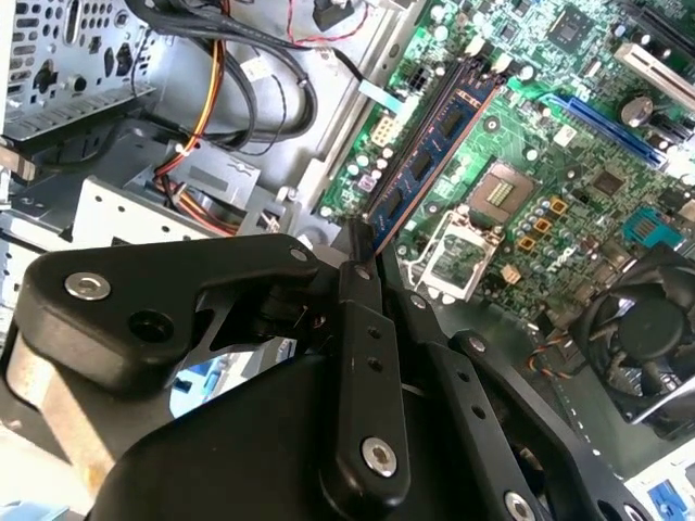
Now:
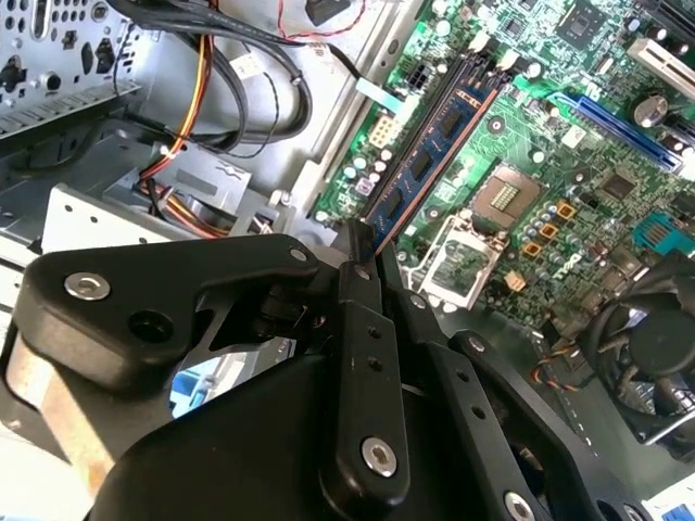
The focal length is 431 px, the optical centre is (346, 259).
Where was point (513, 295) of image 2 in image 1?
[509, 288]
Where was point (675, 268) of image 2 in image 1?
[661, 259]
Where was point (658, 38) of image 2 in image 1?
[642, 43]
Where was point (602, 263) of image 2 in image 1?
[593, 256]
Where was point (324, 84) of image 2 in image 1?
[328, 85]
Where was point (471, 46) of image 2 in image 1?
[467, 50]
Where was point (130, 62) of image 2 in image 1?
[146, 65]
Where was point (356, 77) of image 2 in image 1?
[359, 79]
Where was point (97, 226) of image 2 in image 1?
[124, 215]
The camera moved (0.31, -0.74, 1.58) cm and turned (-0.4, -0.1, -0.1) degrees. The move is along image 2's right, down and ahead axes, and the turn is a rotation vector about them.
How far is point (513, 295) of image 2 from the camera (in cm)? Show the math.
In image 1: (509, 288)
Lens distortion: small
Corrected for the turn = (509, 288) rotated by (0.4, 0.1, 0.1) degrees = (510, 285)
Shift in y = 285 − 295 = -10 px
Pixels from centre = 285 − 259 = 26 px
Depth = (focal length × move down − pixels from centre × move ahead) / shift = (431 × (-0.74) − 26 × 1.58) / (-10) = (-318.94 − 41.08) / (-10) = -360.02 / (-10) = 36.0 cm
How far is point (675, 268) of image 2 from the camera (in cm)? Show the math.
In image 1: (661, 259)
Lens distortion: small
Corrected for the turn = (661, 259) rotated by (0.4, 0.1, 0.1) degrees = (662, 257)
Shift in x = 662 − 675 = -13 px
Pixels from centre = 662 − 346 = 316 px
Depth = (focal length × move right − pixels from centre × move ahead) / shift = (431 × 0.31 − 316 × 1.58) / (-13) = (133.61 − 499.28) / (-13) = -365.67 / (-13) = 28.1 cm
